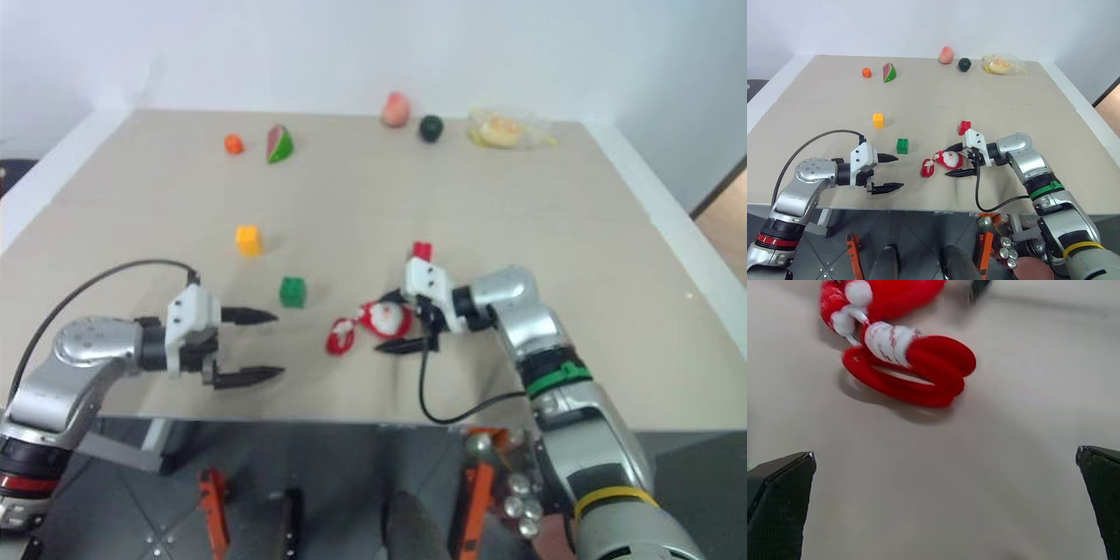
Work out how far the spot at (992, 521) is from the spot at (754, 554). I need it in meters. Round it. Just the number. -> 0.09
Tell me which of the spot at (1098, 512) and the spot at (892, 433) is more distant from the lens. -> spot at (892, 433)
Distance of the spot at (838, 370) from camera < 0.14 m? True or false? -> False.
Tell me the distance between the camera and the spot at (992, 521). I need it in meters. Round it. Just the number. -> 0.14
